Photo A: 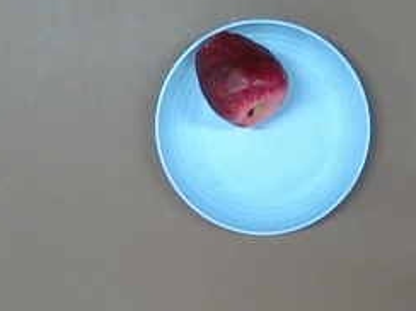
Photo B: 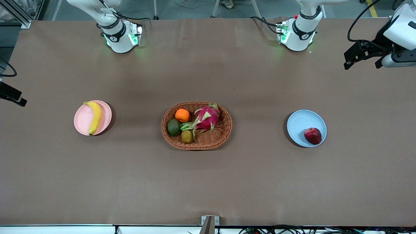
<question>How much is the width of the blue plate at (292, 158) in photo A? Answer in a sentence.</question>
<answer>The span of the blue plate at (292, 158) in photo A from edge to edge is 20.1 centimetres.</answer>
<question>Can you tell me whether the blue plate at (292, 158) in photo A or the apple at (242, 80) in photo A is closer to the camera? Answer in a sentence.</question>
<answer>The blue plate at (292, 158) in photo A and the apple at (242, 80) in photo A differ in depth, and the closer of them is the apple.</answer>
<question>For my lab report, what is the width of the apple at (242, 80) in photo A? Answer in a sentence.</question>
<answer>To grasp the apple at (242, 80) in photo A, the gripper must open about 8.2 centimetres.</answer>
